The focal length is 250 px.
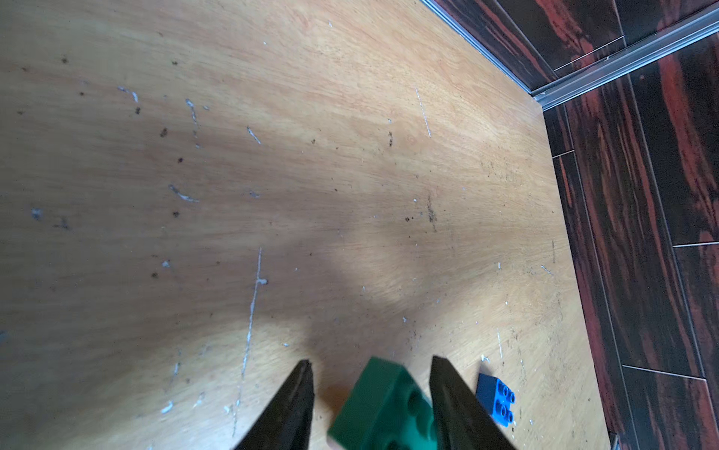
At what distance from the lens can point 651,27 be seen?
0.462 m

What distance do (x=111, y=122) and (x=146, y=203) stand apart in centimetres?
3.5

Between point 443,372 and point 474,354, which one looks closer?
point 443,372

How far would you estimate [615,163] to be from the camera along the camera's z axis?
541 mm

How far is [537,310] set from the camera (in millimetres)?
391

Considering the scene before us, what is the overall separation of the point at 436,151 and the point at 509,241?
18.4 centimetres

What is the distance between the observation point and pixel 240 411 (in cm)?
12.4

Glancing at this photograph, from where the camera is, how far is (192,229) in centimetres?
12.4

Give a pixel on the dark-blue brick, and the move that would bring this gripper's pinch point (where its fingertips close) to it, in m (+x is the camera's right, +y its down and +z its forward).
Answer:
(496, 399), offset (0.124, 0.103, 0.146)

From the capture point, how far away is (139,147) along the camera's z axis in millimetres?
116

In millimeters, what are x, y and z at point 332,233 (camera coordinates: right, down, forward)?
(-24, 4, 175)

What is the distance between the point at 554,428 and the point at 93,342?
0.517 m

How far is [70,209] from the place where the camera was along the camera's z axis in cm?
9.9

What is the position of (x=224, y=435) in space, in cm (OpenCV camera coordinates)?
(-6.8, 9.2, 11.9)

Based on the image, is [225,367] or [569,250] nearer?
[225,367]

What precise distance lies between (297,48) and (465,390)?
0.212 meters

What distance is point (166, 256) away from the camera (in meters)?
0.116

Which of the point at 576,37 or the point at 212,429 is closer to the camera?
the point at 212,429
